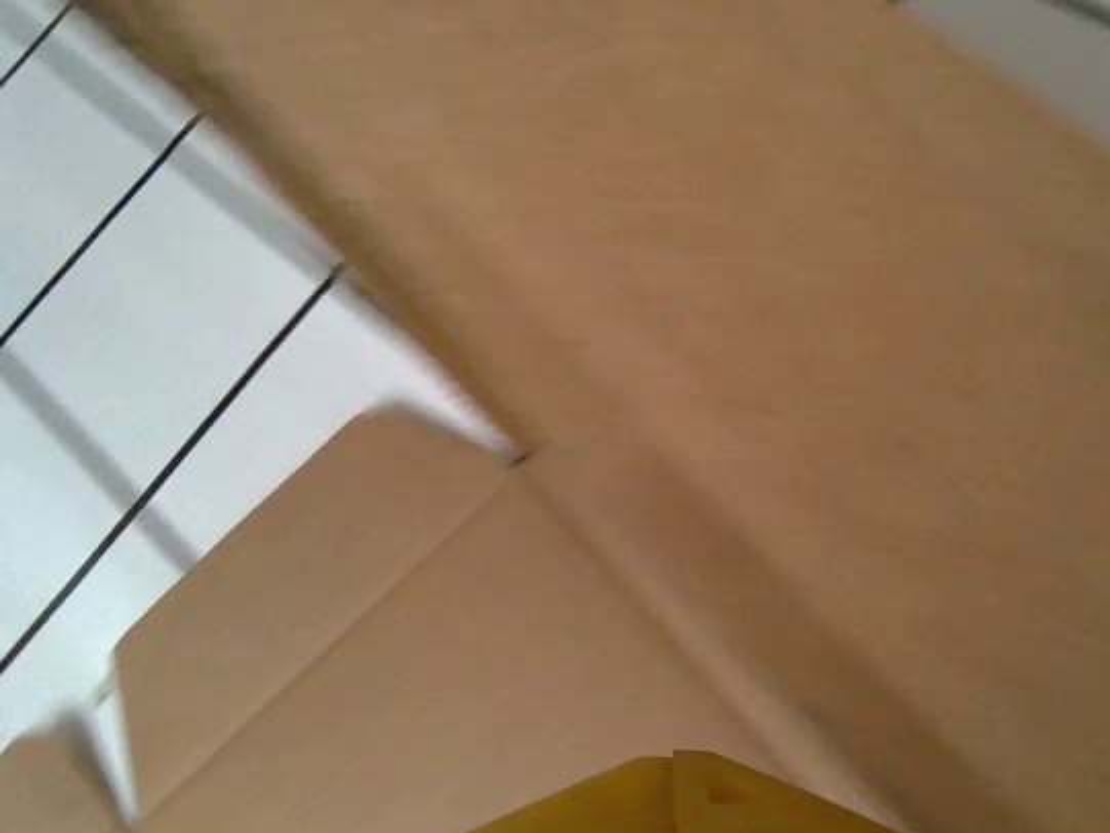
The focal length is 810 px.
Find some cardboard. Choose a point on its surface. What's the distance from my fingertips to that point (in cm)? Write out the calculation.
Where the fingertips would meet: at (674, 800), depth ≈ 9.3 cm
Cardboard: at (914, 405), depth ≈ 21.9 cm
Ahead = object depth - fingertip depth = 21.9 - 9.3 = 12.6 cm
Right of the fingertips ≈ 6.8 cm
Down from the fingertips ≈ -6.0 cm
Total distance = √(ahead² + right² + down²) = √(12.6² + 6.8² + (-6.0)²) = 15.5 cm
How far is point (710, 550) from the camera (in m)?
0.22
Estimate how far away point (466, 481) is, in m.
0.24
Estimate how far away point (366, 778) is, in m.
0.23
